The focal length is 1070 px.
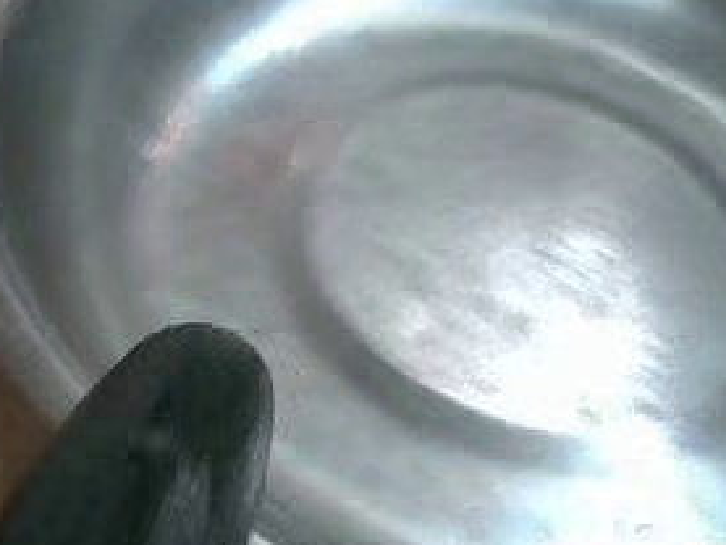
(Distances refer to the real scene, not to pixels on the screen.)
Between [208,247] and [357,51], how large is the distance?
0.187ft

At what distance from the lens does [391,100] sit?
0.213 m

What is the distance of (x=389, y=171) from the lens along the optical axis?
204 millimetres

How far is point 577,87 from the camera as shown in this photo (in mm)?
224

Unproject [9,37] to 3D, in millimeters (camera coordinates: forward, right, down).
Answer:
(169, -52, -35)

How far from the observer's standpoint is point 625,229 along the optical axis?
206 millimetres

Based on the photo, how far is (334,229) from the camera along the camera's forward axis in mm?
192

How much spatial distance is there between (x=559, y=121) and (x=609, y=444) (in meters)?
0.077

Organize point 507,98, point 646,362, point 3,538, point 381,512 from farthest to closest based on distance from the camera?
1. point 507,98
2. point 646,362
3. point 381,512
4. point 3,538

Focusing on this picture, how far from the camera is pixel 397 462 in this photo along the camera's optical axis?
16.2 centimetres

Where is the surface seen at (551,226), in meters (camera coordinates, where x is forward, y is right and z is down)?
(0.203, 0.036, -0.009)

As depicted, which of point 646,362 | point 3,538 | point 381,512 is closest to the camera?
point 3,538

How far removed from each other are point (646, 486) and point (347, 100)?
0.093 meters

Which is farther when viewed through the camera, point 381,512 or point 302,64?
point 302,64

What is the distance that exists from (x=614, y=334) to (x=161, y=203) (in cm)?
8.1

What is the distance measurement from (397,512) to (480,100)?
97 millimetres

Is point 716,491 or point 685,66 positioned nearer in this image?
point 716,491

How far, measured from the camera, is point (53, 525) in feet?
0.226

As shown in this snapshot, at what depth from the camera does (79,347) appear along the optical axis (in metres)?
0.153

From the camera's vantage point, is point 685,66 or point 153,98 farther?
point 685,66

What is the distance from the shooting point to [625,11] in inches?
8.82

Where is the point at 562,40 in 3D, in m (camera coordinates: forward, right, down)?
(0.225, 0.042, -0.049)

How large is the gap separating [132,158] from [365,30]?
0.058 meters
